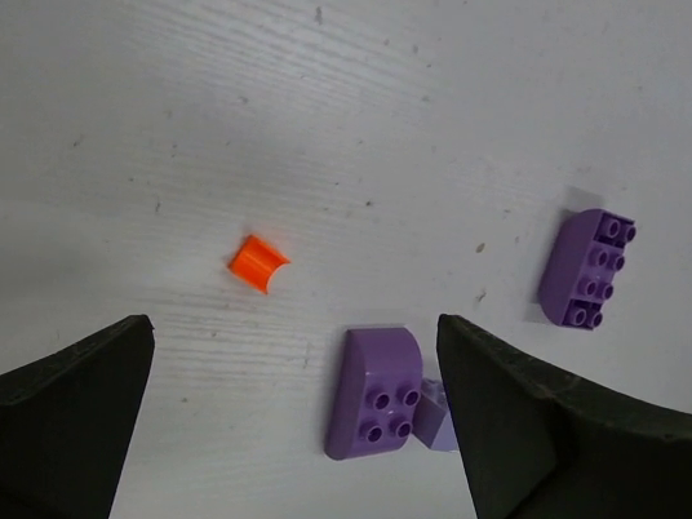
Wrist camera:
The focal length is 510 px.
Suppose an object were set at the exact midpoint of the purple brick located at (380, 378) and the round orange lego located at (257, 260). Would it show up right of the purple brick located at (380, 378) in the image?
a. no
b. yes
a. no
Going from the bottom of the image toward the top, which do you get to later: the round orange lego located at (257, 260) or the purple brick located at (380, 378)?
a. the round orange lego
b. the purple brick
a. the round orange lego
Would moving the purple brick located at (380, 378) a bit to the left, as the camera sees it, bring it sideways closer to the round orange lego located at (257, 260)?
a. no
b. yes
b. yes
